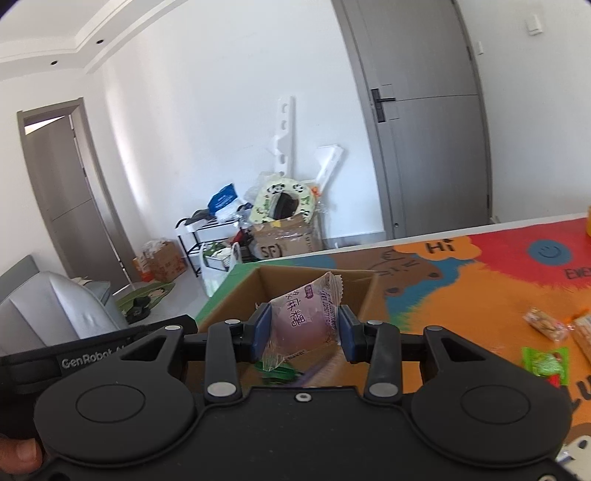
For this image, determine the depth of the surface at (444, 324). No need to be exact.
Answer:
Approximately 31 cm.
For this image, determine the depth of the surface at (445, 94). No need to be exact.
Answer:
Approximately 146 cm.
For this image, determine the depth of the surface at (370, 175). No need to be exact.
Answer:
Approximately 183 cm.
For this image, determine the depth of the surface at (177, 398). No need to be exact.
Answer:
Approximately 5 cm.
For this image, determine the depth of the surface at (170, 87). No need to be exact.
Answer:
Approximately 178 cm.
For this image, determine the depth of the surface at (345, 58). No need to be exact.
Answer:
Approximately 150 cm.
